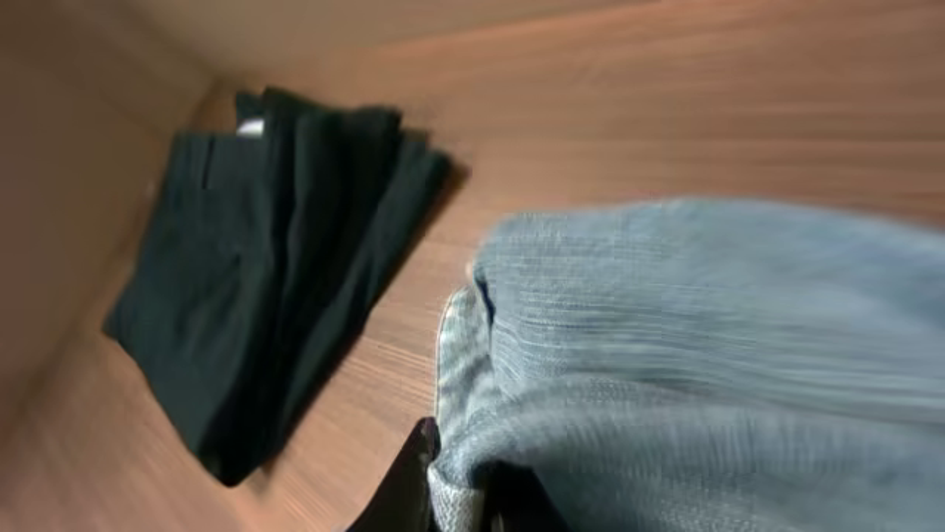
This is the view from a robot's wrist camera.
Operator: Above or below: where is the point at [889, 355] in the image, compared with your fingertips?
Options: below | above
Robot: above
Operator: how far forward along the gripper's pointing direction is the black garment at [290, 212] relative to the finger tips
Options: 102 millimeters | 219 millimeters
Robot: 219 millimeters
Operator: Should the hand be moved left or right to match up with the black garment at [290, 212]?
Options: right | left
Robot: left
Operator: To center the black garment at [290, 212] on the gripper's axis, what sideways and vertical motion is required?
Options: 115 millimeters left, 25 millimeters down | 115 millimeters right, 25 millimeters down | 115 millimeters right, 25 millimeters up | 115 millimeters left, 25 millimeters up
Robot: 115 millimeters left, 25 millimeters down
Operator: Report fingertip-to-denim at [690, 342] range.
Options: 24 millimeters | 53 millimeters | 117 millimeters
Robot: 117 millimeters
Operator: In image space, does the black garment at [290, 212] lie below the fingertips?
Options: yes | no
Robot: no
